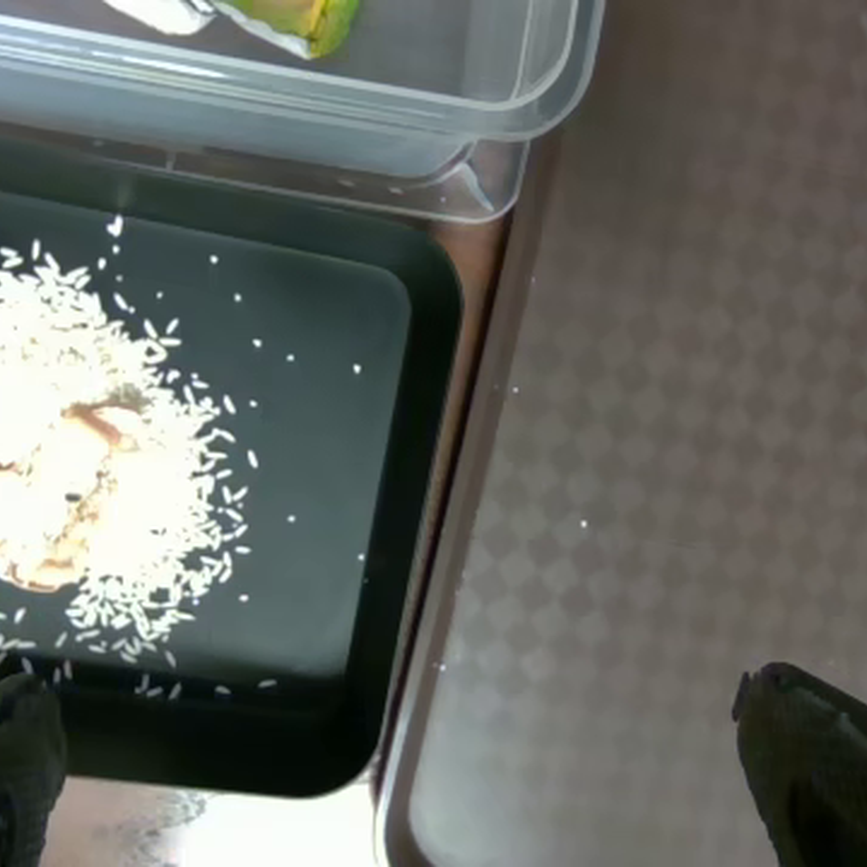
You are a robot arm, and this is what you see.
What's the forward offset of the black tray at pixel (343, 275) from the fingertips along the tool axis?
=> The approach depth from the fingertips to the black tray at pixel (343, 275) is about 0.20 meters.
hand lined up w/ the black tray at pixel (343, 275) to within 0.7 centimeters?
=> no
